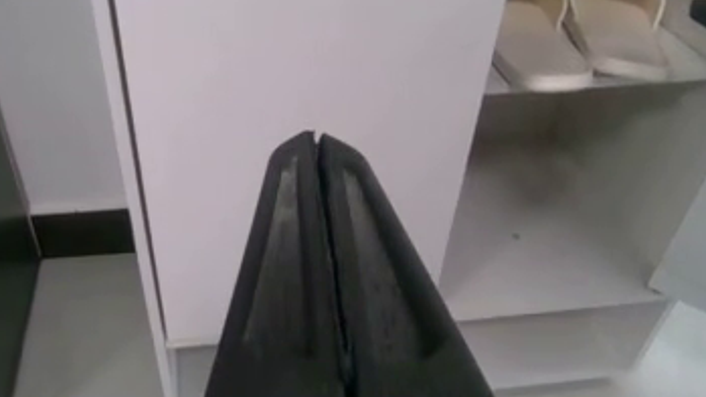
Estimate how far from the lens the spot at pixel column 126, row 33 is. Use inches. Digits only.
14.9
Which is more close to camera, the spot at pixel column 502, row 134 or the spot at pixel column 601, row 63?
spot at pixel column 601, row 63
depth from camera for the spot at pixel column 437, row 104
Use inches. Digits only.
18.3
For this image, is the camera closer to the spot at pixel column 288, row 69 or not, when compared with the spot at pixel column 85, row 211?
yep
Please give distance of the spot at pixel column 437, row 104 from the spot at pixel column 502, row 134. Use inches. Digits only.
14.9
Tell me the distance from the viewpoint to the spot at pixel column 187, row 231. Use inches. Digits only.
19.4
